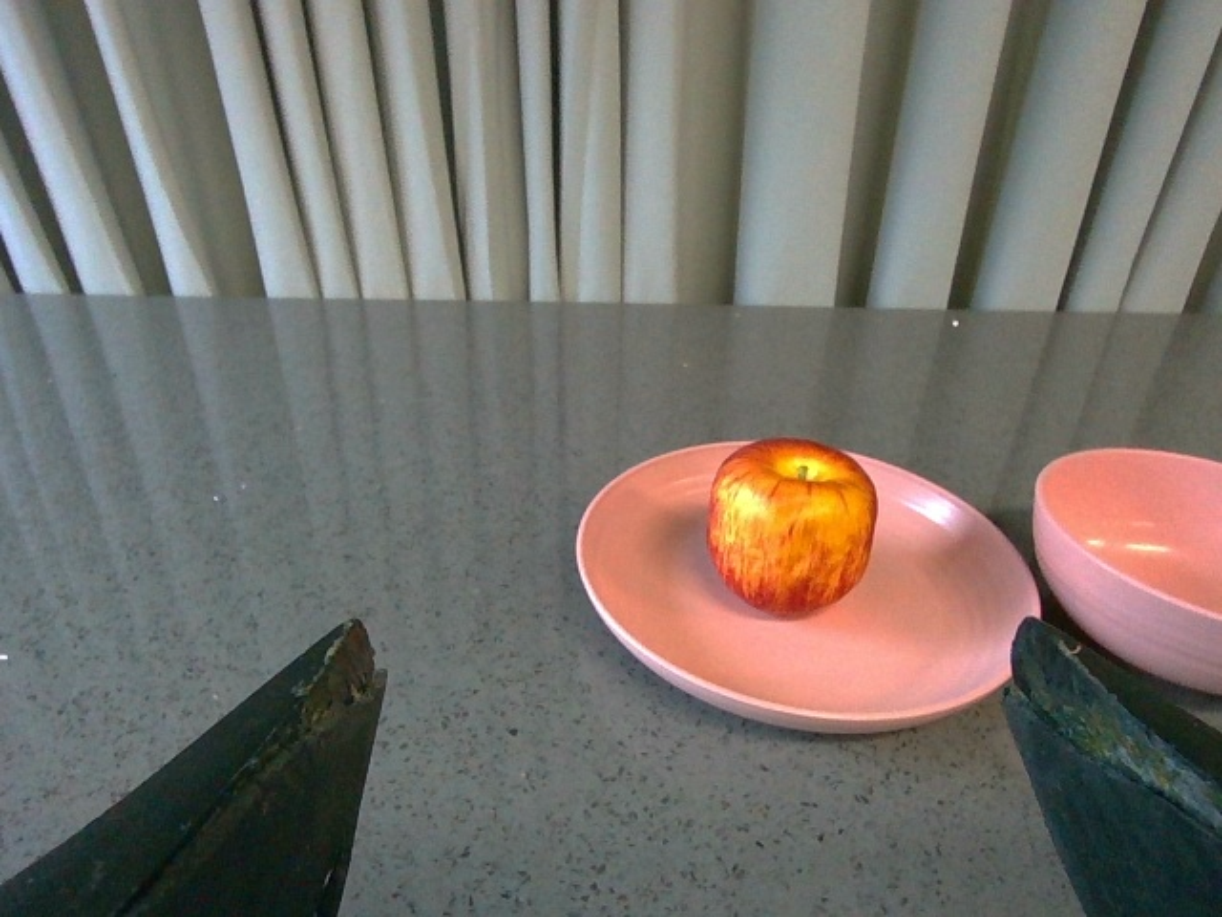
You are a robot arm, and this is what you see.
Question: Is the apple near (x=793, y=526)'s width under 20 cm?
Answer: Yes

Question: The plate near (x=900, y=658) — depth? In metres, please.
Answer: Estimated at 0.309 m.

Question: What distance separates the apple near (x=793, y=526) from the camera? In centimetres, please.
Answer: The apple near (x=793, y=526) sits about 29.4 cm away.

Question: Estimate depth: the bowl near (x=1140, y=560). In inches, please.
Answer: Estimated at 14.2 in.

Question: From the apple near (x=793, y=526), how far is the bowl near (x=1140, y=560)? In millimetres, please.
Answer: About 195 mm.

